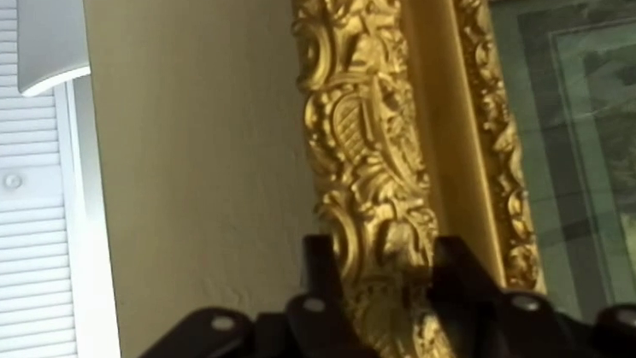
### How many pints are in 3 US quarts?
6 pints

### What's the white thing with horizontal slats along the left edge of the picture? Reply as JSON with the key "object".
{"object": "louvered door"}

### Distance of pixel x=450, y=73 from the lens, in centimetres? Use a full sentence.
Pixel x=450, y=73 is at a depth of 19.6 cm.

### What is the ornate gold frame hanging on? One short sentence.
The gold frame is on the beige wall.

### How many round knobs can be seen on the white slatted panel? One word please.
One

